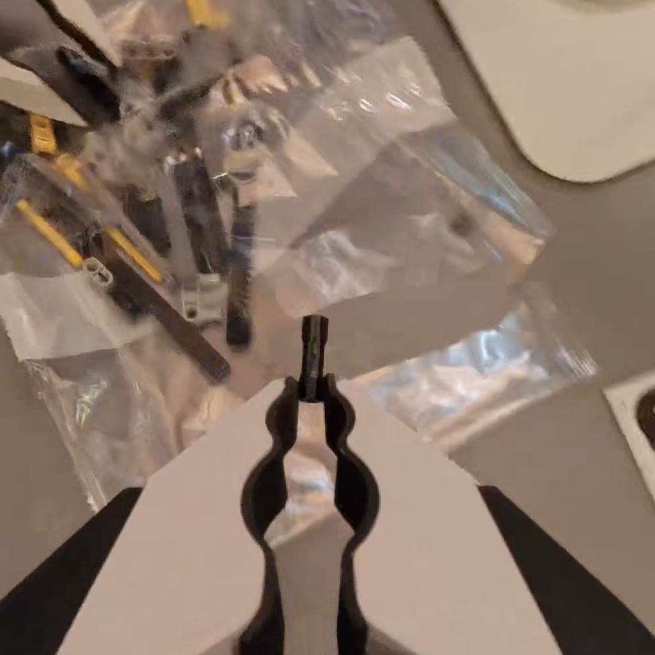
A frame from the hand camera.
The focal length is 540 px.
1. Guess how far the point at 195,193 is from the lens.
25.7 centimeters
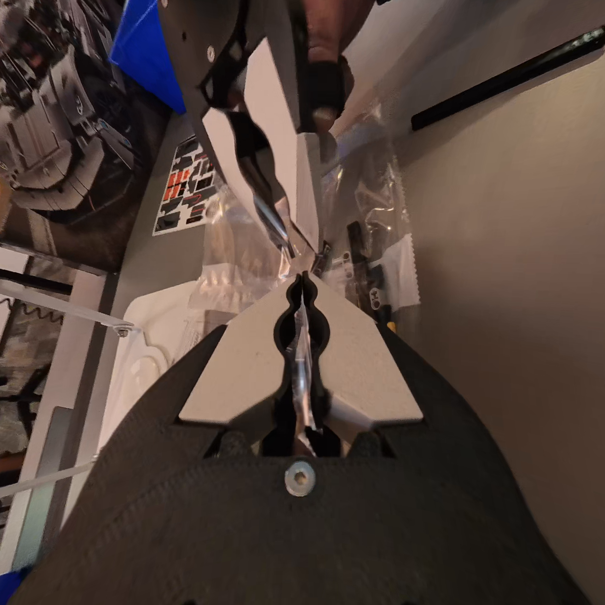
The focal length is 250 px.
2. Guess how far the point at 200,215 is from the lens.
32.2 centimeters
